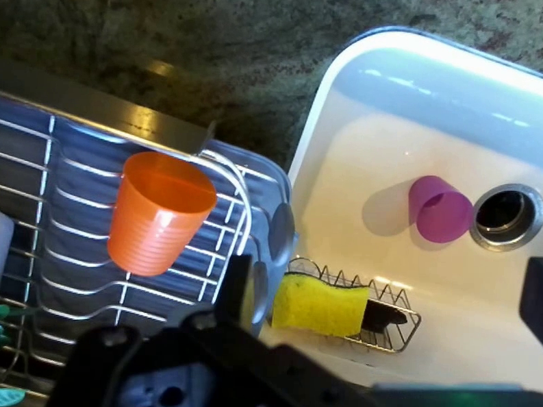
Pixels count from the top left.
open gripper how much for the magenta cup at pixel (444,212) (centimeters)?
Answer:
10.0
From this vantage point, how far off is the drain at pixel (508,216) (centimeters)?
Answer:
78.1
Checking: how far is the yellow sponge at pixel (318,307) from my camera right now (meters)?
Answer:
0.633
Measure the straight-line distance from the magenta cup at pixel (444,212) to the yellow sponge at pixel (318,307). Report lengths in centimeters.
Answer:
22.0
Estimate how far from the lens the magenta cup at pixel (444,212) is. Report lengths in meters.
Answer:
0.687
